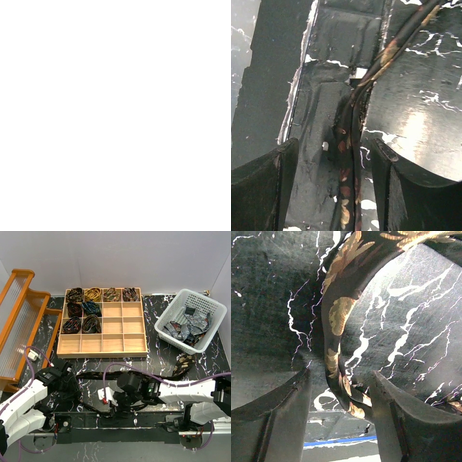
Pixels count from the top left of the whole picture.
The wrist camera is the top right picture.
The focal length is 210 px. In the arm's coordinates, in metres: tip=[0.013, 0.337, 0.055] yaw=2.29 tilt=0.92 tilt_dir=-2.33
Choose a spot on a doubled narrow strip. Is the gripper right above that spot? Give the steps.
Doubled narrow strip: at (347, 144)
Going straight down, the gripper lands at: (340, 138)
Gap right in the image ≈ 0.006 m
Gap up in the image ≈ -0.005 m
Image right, in the arm's axes = (cos(yaw), sin(yaw)) = (cos(2.29), sin(2.29)) = (-0.659, 0.752)
Image up, in the arm's axes = (-sin(yaw), cos(yaw)) = (-0.752, -0.659)
Move = gap right × image right + gap up × image up = 0.006 × (-0.659, 0.752) + (-0.005) × (-0.752, -0.659) = (0.000, 0.008) m
New position = tip + move = (0.013, 0.337) + (0.000, 0.008) = (0.013, 0.345) m
Distance to move = √(0.000² + 0.008²) = 0.008 m
Lined up (within 0.02 m)? 0.008 < 0.02, so yes
